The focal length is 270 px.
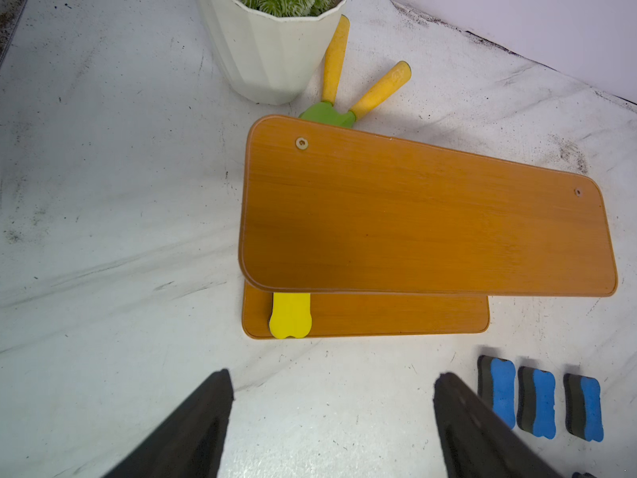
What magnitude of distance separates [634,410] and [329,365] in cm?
47.8

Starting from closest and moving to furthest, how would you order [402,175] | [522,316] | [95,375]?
[402,175], [95,375], [522,316]

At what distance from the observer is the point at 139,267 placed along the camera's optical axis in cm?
26.0

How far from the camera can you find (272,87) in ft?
0.915

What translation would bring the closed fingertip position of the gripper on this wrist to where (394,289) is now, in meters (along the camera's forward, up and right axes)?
(0.063, 0.021, 0.039)

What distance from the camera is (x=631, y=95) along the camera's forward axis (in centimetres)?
49.8

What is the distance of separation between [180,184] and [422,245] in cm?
24.1

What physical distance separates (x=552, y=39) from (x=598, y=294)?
1.473 ft

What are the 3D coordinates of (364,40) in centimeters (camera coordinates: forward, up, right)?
(37.2, 26.3, 6.6)

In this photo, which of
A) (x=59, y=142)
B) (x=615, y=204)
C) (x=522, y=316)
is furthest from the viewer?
(x=615, y=204)

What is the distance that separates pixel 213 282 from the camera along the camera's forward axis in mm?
271

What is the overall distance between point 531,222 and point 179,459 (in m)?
0.241

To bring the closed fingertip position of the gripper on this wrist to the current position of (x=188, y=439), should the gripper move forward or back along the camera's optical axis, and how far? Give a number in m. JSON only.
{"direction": "back", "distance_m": 0.023}

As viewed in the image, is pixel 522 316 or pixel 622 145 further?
pixel 622 145

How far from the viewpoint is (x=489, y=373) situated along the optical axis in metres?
0.304

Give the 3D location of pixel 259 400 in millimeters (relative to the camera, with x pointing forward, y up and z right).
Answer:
(261, -143, -55)

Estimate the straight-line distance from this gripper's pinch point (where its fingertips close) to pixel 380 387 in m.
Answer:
0.227

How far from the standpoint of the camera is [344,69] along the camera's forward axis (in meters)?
0.354

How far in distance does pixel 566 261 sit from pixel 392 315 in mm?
163

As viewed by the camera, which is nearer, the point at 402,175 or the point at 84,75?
the point at 402,175

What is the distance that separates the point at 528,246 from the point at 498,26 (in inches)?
16.47

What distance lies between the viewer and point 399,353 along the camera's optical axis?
301mm

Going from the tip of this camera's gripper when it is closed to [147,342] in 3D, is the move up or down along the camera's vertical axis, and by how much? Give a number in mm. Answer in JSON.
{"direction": "down", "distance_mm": 37}

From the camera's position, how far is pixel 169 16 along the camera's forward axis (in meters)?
0.311

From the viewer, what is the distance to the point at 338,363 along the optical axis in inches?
11.18

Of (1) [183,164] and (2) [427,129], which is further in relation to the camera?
(2) [427,129]

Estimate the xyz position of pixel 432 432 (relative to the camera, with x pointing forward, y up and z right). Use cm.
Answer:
(29.3, -20.1, 12.7)
